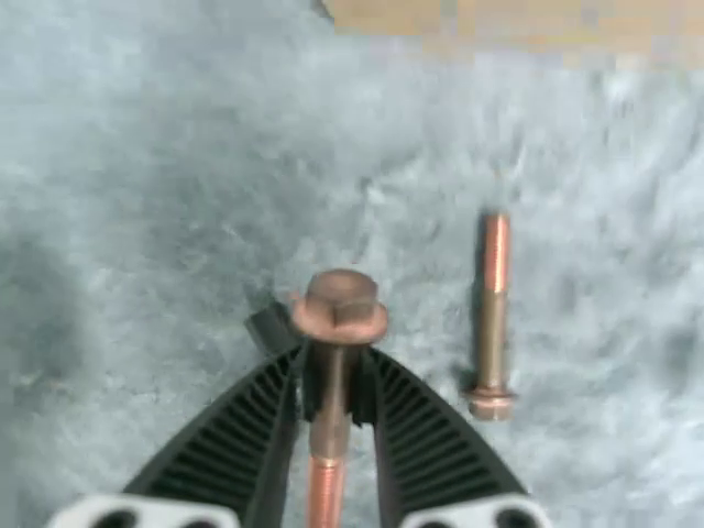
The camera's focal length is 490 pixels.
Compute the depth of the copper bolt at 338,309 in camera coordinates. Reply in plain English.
The scene depth at the copper bolt at 338,309 is 0.109 m.
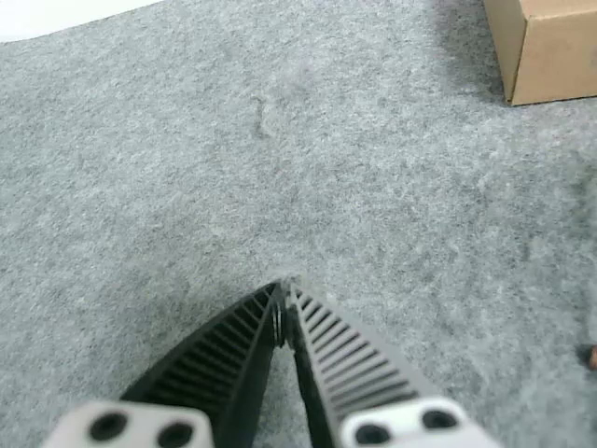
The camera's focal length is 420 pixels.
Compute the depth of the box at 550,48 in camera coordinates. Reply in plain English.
The scene depth at the box at 550,48 is 0.198 m.
